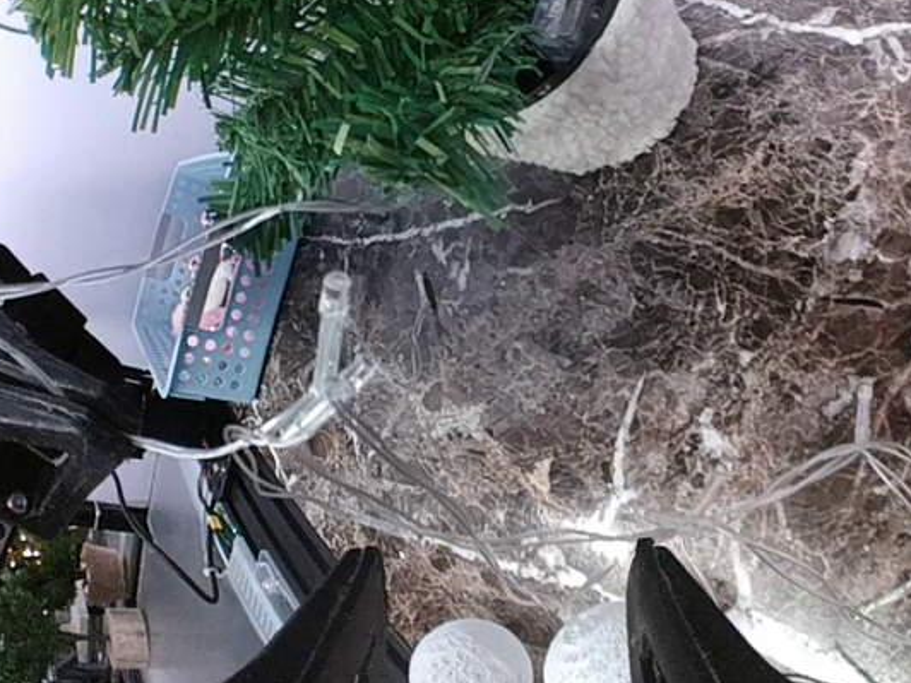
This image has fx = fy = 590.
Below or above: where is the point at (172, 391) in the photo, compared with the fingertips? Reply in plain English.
In the photo, the point at (172, 391) is above the fingertips.
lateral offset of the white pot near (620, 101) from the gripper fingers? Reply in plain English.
About 4.2 cm right, I think.
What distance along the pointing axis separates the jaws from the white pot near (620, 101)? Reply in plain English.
That'd be 15.3 cm.
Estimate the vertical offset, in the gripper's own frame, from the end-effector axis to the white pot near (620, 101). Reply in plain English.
A correction of 5.7 cm up.
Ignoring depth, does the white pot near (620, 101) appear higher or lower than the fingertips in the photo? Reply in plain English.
In the photo, the white pot near (620, 101) appears higher than the fingertips.
